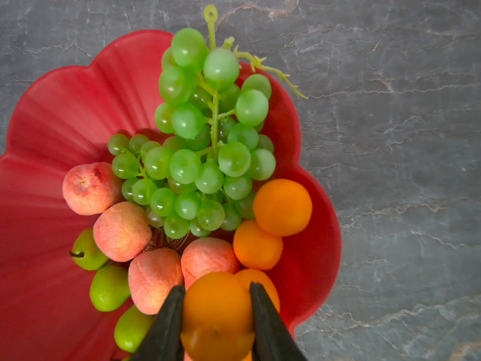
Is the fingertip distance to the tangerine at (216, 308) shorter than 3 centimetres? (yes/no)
yes
